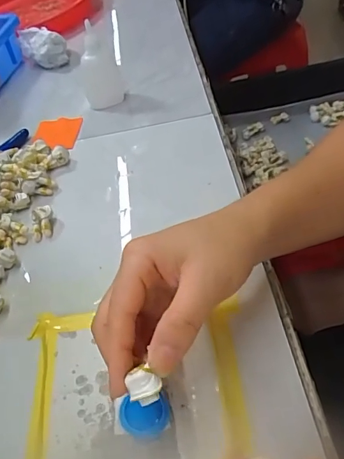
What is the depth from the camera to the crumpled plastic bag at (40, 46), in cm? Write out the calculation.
Edge pixels: (21, 48), (68, 48)
Real span across the view ≈ 6.7 cm
Span in pixels = 68 - 21 = 47 px
Focal length ≈ 430 px
Distance = focal length * real span / span in pixels = 430 * 6.7 / 47 = 61.3 cm
